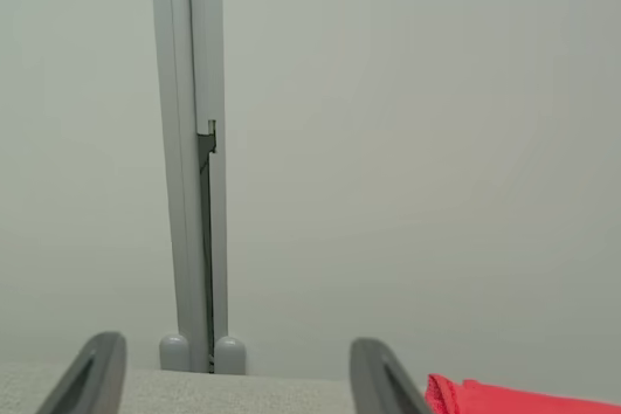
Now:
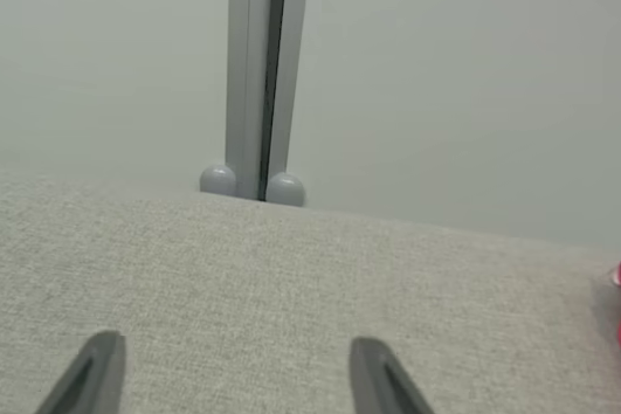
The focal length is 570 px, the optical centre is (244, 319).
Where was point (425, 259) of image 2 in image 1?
[301, 410]
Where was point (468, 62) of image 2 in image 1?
[354, 245]
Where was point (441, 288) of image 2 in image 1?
out of view
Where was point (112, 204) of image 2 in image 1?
hidden
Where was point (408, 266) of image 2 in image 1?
out of view
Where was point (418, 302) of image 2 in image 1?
out of view
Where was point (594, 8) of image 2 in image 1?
[437, 202]
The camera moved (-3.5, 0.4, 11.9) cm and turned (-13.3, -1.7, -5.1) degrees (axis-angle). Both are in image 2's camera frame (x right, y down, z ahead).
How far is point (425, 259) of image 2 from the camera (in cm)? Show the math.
Match in image 1: (301, 410)
Lens distortion: small
With the camera's turn undone = (301, 410) rotated by (13.3, 1.7, 5.1) degrees = (315, 283)
Shift in x = 315 - 425 = -110 px
Pixels from centre = 315 - 244 = 71 px
Depth = (focal length × move right - pixels from centre × move ahead) / shift = (570 × (-3.5) - 71 × 11.9) / (-110) = (-1995 - 844.9) / (-110) = -2839.9 / (-110) = 25.8 cm
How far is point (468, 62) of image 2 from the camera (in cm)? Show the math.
Match in image 1: (354, 245)
Lens distortion: small
With the camera's turn undone = (354, 245) rotated by (13.3, 1.7, 5.1) degrees = (391, 115)
Shift in x = 391 - 468 = -77 px
Pixels from centre = 391 - 244 = 147 px
Depth = (focal length × move right - pixels from centre × move ahead) / shift = (570 × (-3.5) - 147 × 11.9) / (-77) = (-1995 - 1749.3) / (-77) = -3744.3 / (-77) = 48.6 cm
